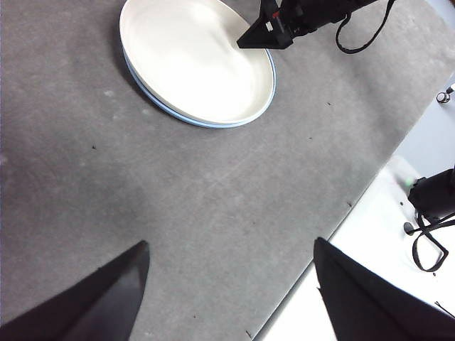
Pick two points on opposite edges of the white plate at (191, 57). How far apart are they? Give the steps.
True span ≈ 20.0 cm
Edge pixels: (126, 64), (274, 64)
Span in pixels = 274 - 126 = 148 px
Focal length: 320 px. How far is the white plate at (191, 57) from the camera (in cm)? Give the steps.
Depth = focal length * true span / span in pixels = 320 * 20.0 / 148 = 43.2 cm
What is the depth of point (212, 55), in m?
0.443
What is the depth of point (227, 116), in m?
0.413
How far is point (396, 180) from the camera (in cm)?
50.1
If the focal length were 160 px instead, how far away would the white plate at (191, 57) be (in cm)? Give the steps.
Depth = focal length * true span / span in pixels = 160 * 20.0 / 148 = 21.6 cm
